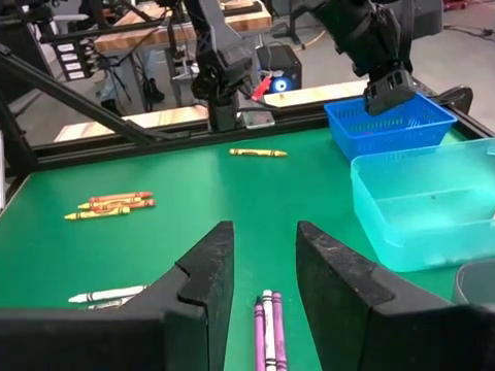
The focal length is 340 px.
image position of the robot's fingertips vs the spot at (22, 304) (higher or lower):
higher
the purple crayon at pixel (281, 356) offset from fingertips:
2.5 cm to the right, 17.6 cm down, 11.3 cm forward
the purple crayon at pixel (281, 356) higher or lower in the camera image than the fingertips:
lower
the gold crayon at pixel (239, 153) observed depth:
55.3 cm
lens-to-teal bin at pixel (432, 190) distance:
41.6 cm
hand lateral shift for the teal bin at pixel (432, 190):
23.2 cm to the right
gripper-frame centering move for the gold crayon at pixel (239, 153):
0.9 cm to the left, 9.2 cm down
